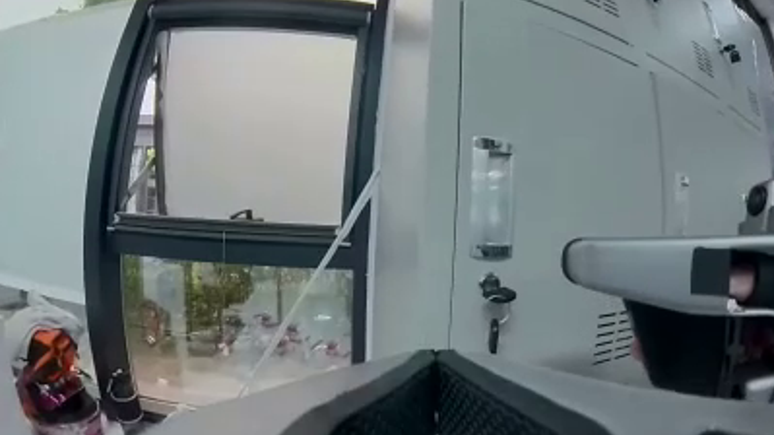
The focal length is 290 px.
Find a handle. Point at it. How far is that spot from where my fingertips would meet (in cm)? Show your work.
Where the fingertips would meet: pixel (449, 343), depth ~ 11.0 cm
Handle: pixel (491, 197), depth ~ 25.3 cm
Forward = object depth - fingertip depth = 25.3 - 11.0 = 14.3 cm
Right of the fingertips ~ 4.7 cm
Down from the fingertips ~ -6.3 cm
Straight-line distance = sqrt(forward**2 + right**2 + down**2) = sqrt(14.3**2 + 4.7**2 + (-6.3)**2) = 16.3 cm
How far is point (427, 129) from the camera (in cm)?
24.1
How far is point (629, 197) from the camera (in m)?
0.301
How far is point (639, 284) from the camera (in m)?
0.112
